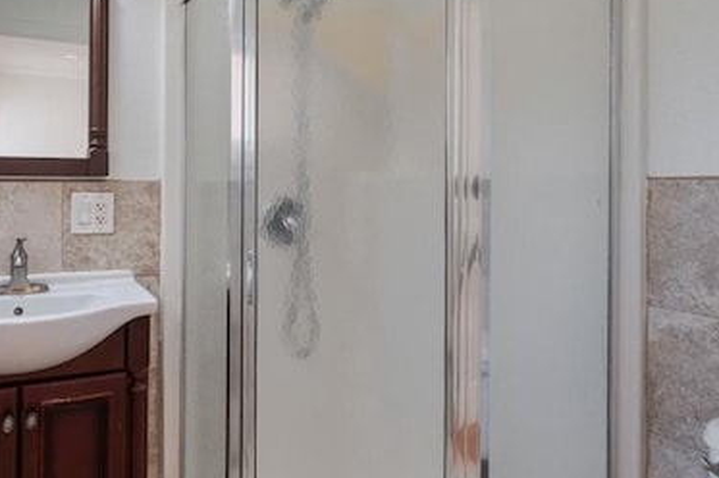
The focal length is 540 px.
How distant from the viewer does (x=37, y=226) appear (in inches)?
57.0

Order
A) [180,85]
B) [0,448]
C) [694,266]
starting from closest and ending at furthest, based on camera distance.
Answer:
[0,448] < [694,266] < [180,85]

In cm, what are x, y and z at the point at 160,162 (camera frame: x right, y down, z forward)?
(-64, -24, 164)

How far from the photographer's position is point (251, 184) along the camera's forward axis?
54.8 inches

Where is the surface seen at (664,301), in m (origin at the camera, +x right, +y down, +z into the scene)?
(0.68, 0.14, 1.43)

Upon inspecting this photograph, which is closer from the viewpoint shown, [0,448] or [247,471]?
[0,448]

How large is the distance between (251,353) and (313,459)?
1.24ft

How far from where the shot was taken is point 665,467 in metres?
1.44

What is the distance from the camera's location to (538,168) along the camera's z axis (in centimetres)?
140

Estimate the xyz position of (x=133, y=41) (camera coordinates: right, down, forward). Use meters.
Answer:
(-0.71, -0.62, 1.58)

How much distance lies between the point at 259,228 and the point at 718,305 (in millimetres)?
1032

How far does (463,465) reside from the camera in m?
1.31

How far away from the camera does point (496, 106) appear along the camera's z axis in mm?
1298

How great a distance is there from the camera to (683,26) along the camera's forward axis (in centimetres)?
137

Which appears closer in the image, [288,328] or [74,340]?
[74,340]

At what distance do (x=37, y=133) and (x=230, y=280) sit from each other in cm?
72

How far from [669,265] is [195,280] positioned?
1230 mm

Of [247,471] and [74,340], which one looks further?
[247,471]

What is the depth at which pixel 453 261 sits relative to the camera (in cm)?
130

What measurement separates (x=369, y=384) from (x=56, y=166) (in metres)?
1.09

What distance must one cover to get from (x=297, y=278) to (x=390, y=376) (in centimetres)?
36

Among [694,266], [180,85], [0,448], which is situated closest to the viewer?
[0,448]

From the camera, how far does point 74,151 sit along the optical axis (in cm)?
148
